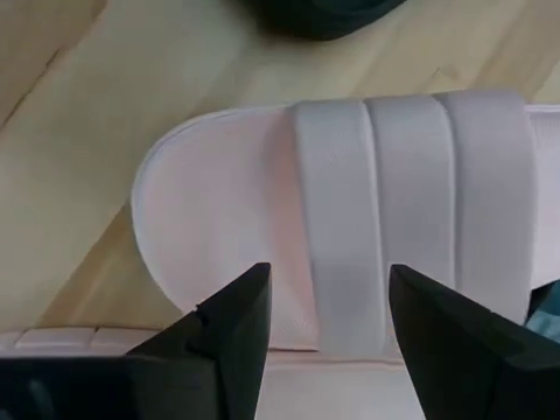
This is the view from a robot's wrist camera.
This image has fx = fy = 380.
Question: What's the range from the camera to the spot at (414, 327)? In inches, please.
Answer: The spot at (414, 327) sits about 3.4 inches away.

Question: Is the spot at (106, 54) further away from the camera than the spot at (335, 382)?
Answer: nope

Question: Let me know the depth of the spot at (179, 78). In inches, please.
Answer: The camera is 5.7 inches from the spot at (179, 78).

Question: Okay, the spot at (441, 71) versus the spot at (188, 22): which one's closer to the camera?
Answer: The spot at (188, 22) is nearer.

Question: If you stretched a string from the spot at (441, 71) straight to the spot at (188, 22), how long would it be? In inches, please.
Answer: Close to 4.3 inches.

